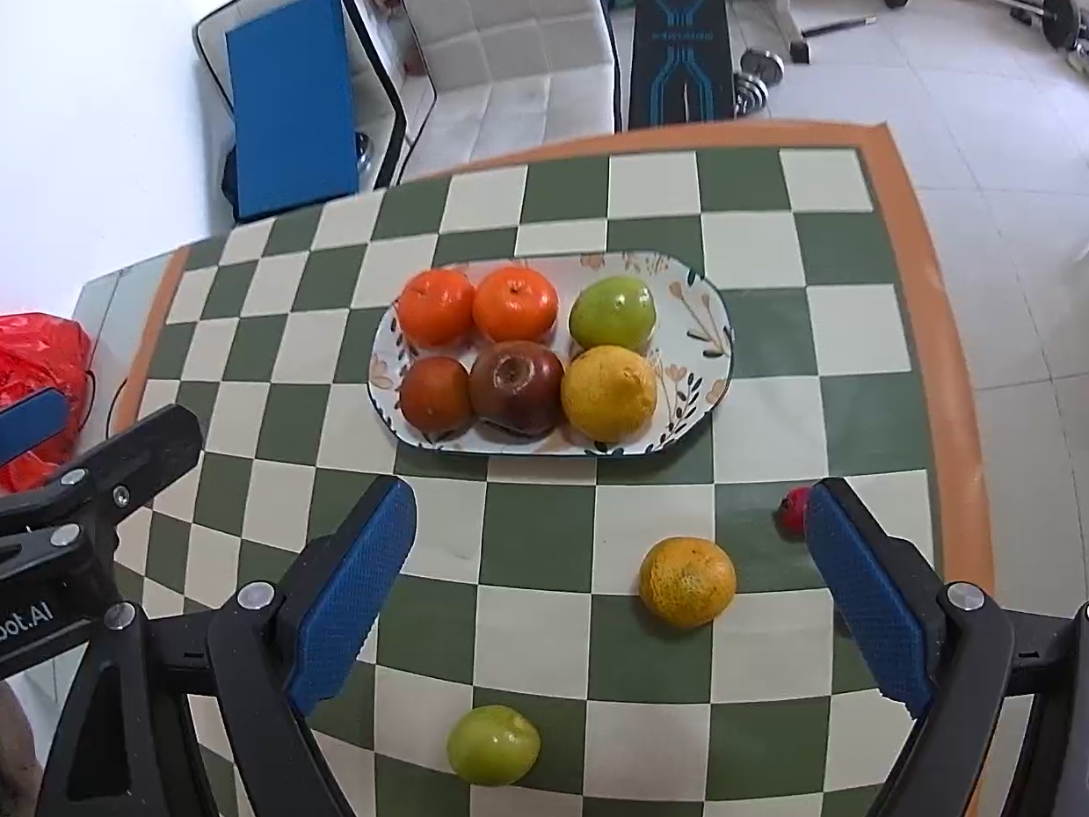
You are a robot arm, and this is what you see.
Input: In image coordinates where y increases downward, which object has the smaller y value: the yellow citrus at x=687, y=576 or the dark red apple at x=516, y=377?
Output: The dark red apple.
Input: Measuring how far the dark red apple is from the yellow citrus, with the tape's end hooked on the dark red apple, which way does the tape run across the photo: left or right?
Output: Right.
Input: To shift a digital zoom from framing the dark red apple to framing the yellow citrus, which horizontal direction must the view pan in the image, right or left?
Output: Right.
